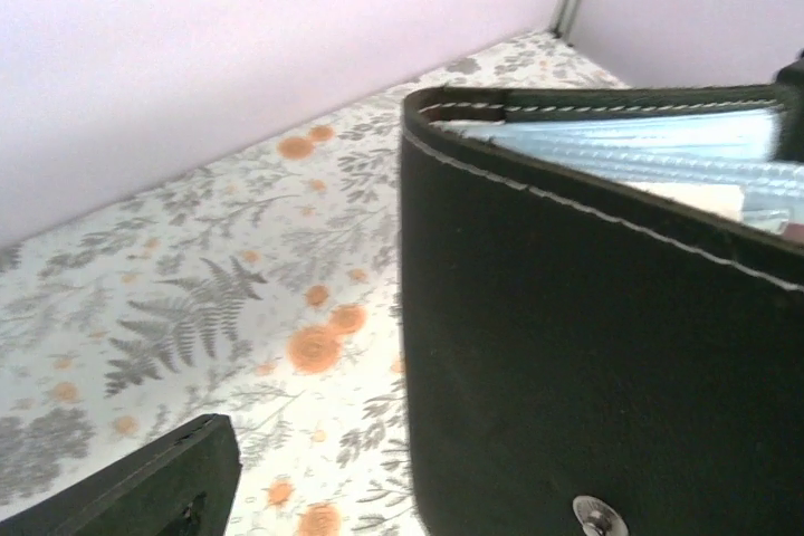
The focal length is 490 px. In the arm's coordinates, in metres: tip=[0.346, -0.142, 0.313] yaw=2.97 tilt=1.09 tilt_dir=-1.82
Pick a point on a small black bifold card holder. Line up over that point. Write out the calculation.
Small black bifold card holder: pixel (662, 357)
Where the gripper would land: (455, 441)
Offset right in the picture ≈ 0.020 m
Offset up in the picture ≈ -0.003 m
Picture right, in the arm's axes = (cos(yaw), sin(yaw)) = (cos(2.97), sin(2.97)) = (-0.985, 0.171)
Picture up, in the arm's axes = (-sin(yaw), cos(yaw)) = (-0.171, -0.985)
Move = offset right × picture right + offset up × picture up = 0.020 × (-0.985, 0.171) + (-0.003) × (-0.171, -0.985) = (-0.019, 0.006) m
New position = tip + move = (0.346, -0.142) + (-0.019, 0.006) = (0.327, -0.136) m
Distance to move = √((-0.019)² + 0.006²) = 0.01992 m
Lined up to begin with (within 0.02 m)? 0.01992 < 0.02, so yes
